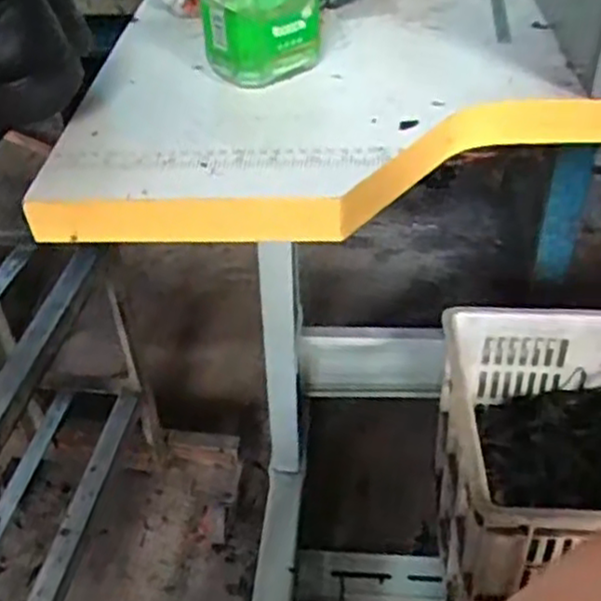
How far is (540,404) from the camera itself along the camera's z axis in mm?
1064

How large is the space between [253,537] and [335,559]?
13.7 cm

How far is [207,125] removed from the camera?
56.7 cm

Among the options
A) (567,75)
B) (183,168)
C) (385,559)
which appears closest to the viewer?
(183,168)

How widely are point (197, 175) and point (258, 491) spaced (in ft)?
2.654

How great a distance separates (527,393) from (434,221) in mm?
770

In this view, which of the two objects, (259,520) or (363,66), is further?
(259,520)

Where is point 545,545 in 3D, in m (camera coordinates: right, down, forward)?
(0.261, 0.262, 0.801)

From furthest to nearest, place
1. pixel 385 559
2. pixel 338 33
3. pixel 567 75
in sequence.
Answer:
pixel 385 559 → pixel 338 33 → pixel 567 75

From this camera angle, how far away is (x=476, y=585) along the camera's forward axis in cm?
86.8

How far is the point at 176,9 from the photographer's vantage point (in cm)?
75.5

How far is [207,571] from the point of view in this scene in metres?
1.103

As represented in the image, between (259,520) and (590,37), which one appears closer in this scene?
(590,37)

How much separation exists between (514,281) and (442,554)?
0.700 m

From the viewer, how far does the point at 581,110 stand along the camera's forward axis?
1.835 feet

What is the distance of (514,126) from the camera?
56.7 centimetres

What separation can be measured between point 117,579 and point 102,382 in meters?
0.327

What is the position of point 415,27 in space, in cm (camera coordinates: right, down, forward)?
(10.7, -25.6, 68.0)

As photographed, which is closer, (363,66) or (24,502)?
(363,66)

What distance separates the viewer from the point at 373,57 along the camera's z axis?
0.639 meters

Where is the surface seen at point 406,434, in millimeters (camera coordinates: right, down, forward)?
(177, 227, 1244)

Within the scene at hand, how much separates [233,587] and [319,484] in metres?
0.261

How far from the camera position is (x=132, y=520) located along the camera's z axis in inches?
46.95
